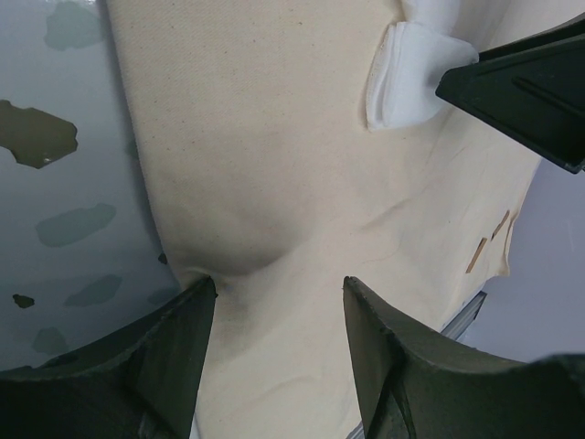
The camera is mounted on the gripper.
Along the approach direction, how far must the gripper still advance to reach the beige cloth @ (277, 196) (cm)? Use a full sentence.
The beige cloth @ (277, 196) lies ahead of the gripper tips, along the gripper axis, by 3.2 cm.
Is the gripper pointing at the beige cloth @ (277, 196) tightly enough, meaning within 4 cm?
Yes.
